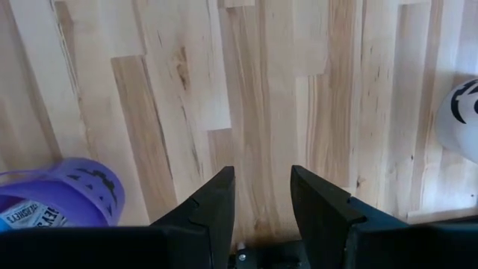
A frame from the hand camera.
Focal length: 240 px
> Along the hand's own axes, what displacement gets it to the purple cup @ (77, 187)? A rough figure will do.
18 cm left, then 8 cm down, then 11 cm forward.
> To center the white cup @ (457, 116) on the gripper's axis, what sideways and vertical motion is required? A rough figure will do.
27 cm right, then 3 cm down.
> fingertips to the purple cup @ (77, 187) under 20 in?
Yes.
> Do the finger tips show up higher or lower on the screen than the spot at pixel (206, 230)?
Higher.
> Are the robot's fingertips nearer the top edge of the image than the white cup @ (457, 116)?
No.
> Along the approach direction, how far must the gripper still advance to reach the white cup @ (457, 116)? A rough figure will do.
20 cm.
